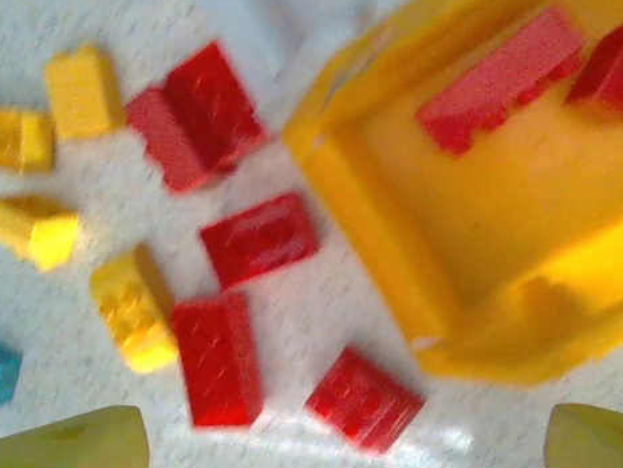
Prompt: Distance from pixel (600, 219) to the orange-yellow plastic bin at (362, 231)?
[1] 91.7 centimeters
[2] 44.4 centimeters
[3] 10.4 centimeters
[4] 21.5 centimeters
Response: [3] 10.4 centimeters

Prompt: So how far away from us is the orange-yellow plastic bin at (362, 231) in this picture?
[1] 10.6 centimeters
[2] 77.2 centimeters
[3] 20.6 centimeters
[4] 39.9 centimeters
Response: [3] 20.6 centimeters

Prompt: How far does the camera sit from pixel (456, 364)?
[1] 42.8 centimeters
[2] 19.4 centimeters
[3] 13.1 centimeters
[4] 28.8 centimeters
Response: [2] 19.4 centimeters

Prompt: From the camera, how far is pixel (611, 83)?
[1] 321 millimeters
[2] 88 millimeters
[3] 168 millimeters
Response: [3] 168 millimeters

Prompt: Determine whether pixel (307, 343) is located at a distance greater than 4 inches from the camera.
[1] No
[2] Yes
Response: [2] Yes

